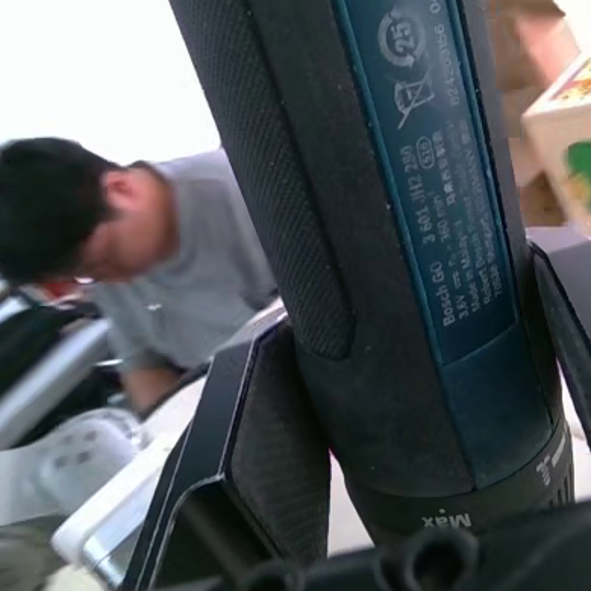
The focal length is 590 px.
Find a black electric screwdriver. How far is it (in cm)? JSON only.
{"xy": [329, 9], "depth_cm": 5.6}
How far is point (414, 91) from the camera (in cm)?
6.1
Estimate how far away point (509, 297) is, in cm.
7.4
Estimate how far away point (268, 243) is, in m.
0.070
